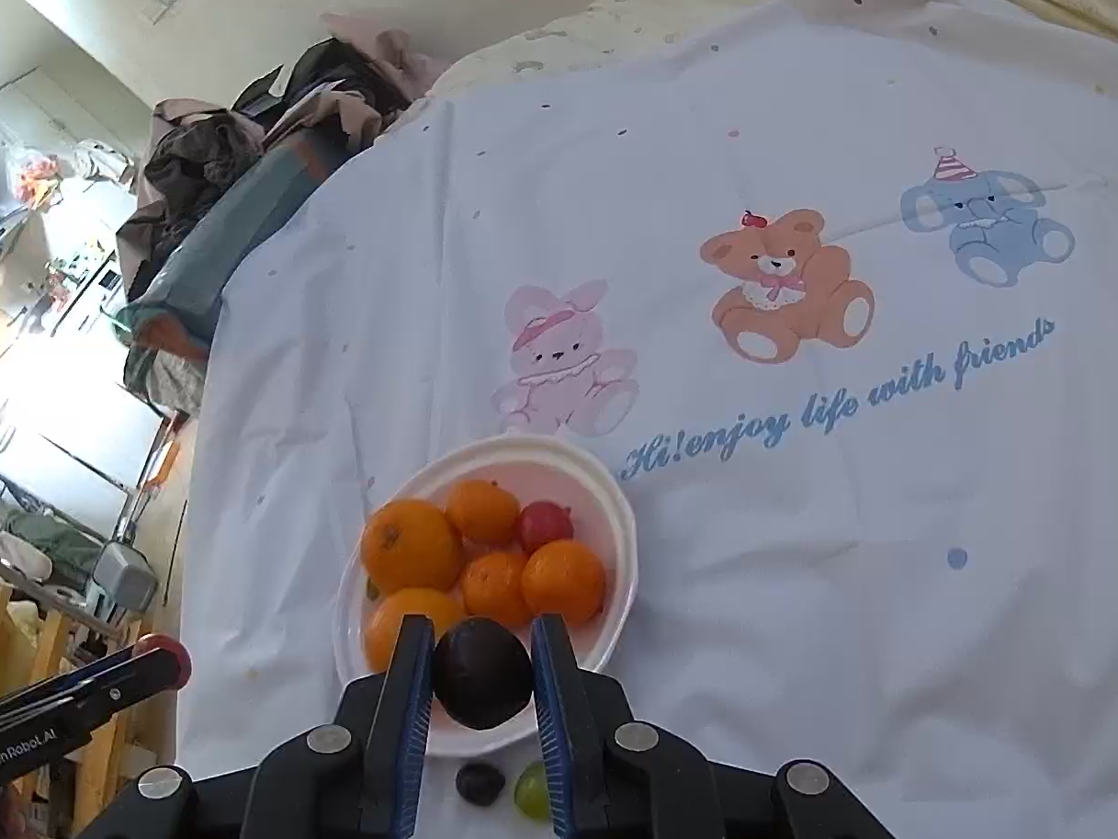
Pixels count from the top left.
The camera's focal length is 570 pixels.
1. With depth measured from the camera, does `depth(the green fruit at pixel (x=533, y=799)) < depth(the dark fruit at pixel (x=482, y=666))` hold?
no
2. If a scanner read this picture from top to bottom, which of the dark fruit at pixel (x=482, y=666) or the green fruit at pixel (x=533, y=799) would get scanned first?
the dark fruit
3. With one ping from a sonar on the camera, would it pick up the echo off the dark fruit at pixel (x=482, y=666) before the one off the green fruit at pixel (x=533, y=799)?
yes
